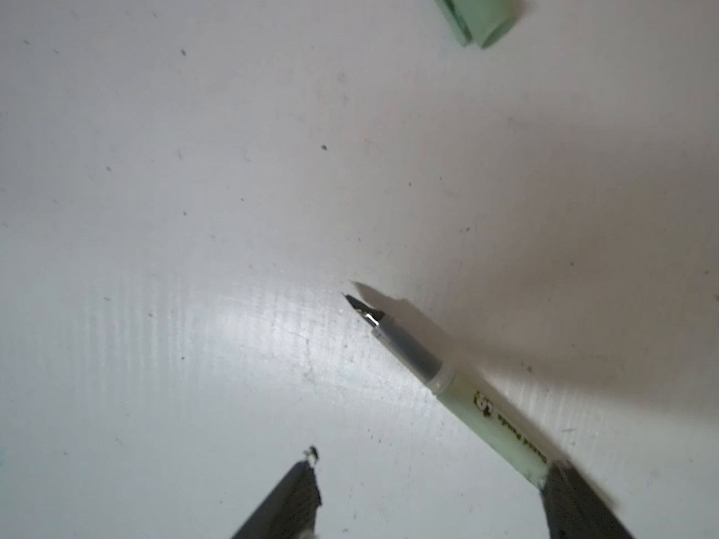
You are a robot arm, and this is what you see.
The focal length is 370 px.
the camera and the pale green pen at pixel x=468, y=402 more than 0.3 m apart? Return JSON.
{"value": false}
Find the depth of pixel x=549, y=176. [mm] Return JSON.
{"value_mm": 110}
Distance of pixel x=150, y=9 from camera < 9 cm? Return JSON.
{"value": false}
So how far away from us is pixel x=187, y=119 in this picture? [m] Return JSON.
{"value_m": 0.143}
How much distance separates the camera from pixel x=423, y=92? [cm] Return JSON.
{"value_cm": 11.7}
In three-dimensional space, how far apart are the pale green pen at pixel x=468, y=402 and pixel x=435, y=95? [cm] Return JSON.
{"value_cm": 9.6}
